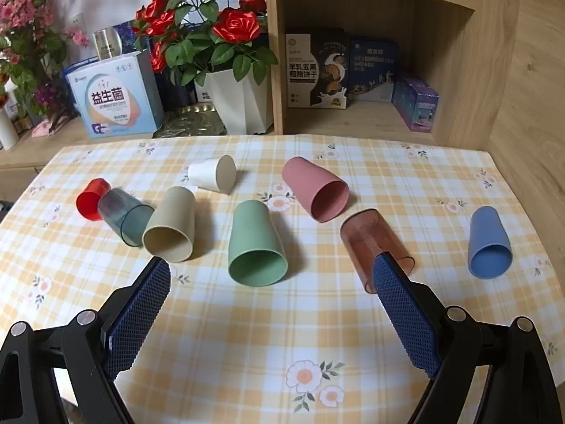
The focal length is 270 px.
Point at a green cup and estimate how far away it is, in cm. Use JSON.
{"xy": [257, 248], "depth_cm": 29.5}
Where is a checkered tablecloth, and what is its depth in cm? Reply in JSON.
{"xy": [256, 341], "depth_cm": 27.8}
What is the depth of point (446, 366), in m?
0.047
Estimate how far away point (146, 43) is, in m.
0.649
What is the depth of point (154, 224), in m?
0.332
